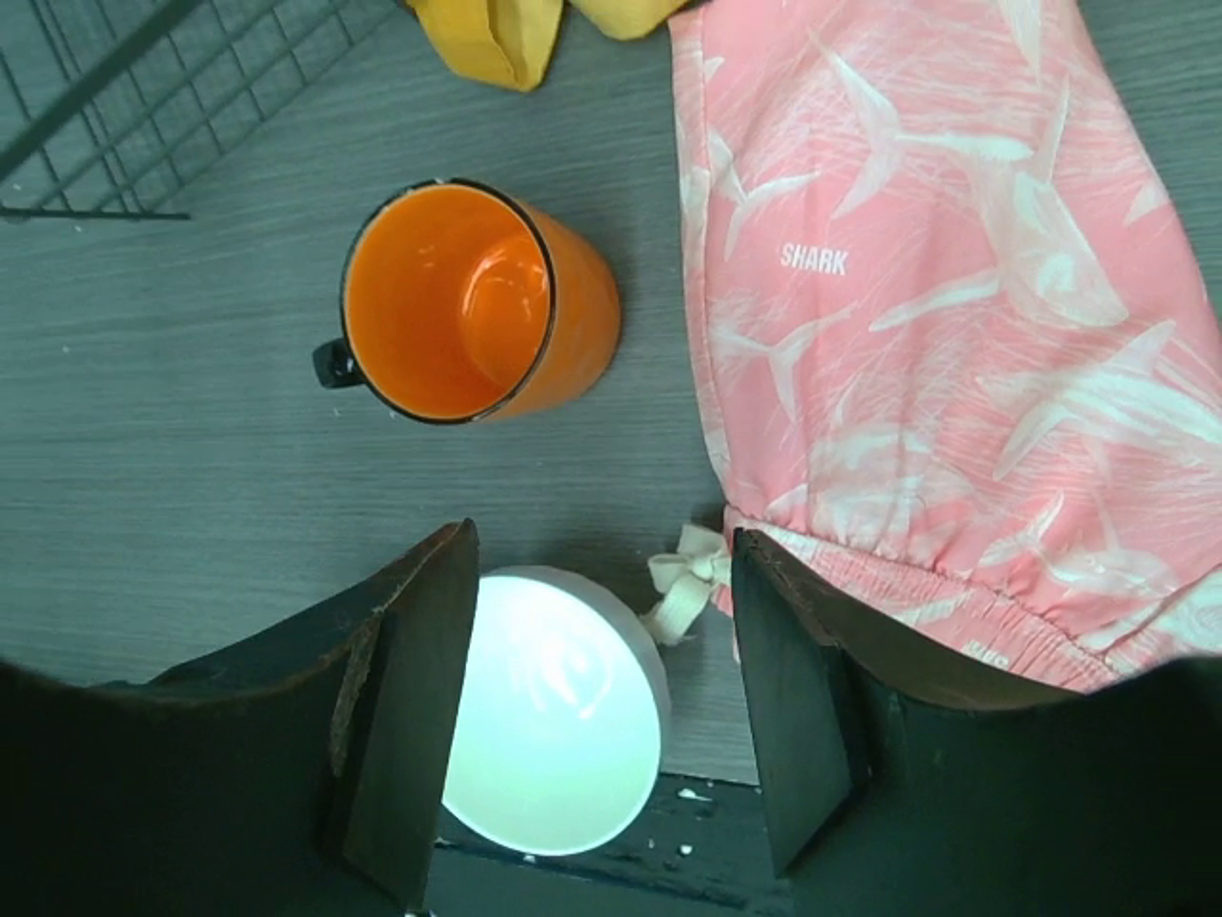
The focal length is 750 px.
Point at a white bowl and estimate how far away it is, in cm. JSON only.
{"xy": [562, 726], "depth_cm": 30.8}
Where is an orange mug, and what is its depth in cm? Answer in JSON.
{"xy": [478, 306], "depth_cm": 35.1}
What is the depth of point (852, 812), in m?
0.075
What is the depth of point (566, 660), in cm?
29.5
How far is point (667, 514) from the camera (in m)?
0.338
